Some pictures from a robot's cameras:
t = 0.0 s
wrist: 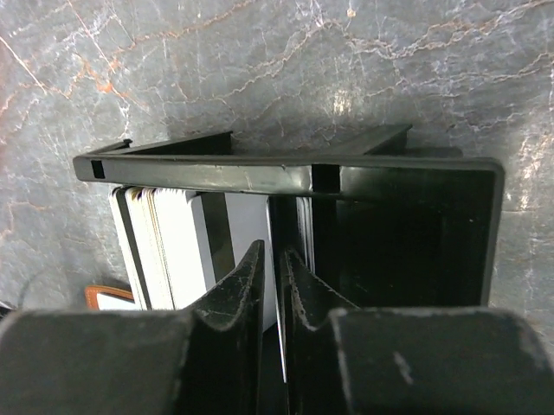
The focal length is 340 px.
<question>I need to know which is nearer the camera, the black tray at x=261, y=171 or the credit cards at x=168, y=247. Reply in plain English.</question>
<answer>The black tray, I think.</answer>
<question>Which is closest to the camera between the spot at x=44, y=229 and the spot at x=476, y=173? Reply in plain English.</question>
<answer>The spot at x=476, y=173 is closer.</answer>
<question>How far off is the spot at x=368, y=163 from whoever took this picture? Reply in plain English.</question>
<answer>Estimated at 7.3 centimeters.</answer>
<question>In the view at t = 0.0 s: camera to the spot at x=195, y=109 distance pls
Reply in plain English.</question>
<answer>19.3 centimeters from the camera.</answer>
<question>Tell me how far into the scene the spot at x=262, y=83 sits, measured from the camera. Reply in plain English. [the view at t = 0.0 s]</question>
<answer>The spot at x=262, y=83 sits about 16.7 centimeters away.</answer>
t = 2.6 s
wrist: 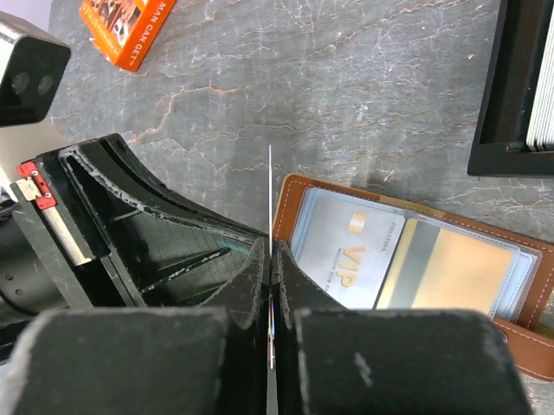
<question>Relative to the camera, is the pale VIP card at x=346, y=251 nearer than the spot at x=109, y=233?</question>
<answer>no</answer>
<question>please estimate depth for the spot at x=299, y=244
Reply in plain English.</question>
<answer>19.8 centimeters.</answer>
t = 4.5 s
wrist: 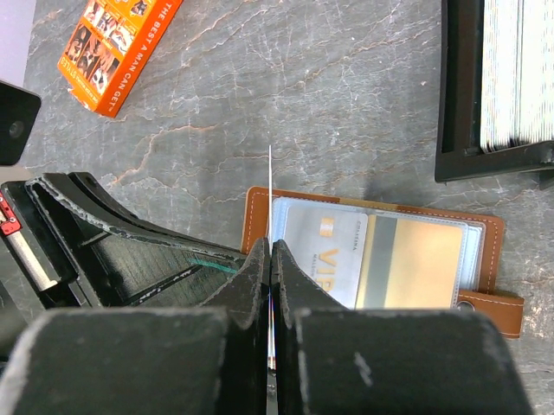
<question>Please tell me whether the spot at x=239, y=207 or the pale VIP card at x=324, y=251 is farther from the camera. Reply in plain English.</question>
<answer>My answer is the spot at x=239, y=207.</answer>
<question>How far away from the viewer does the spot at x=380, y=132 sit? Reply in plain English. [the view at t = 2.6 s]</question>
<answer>I'd say 22.0 centimeters.</answer>
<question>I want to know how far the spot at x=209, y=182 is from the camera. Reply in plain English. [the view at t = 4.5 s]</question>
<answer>Roughly 29.8 centimeters from the viewpoint.</answer>
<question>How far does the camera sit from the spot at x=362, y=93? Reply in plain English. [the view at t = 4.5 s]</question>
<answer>Roughly 24.0 centimeters from the viewpoint.</answer>
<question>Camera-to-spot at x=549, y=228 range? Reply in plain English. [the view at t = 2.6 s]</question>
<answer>Looks like 17.4 centimeters.</answer>
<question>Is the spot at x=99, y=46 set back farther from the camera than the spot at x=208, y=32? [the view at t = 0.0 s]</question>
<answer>yes</answer>
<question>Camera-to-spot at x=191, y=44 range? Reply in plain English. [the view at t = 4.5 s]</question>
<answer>About 32.1 centimeters.</answer>
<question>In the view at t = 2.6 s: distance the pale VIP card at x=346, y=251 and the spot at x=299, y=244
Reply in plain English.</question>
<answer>It's about 2.8 centimeters.</answer>
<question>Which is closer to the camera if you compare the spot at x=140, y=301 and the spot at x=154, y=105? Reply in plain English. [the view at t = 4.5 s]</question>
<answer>The spot at x=140, y=301.</answer>
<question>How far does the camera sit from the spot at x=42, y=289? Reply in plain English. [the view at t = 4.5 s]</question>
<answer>Looks like 15.2 centimeters.</answer>
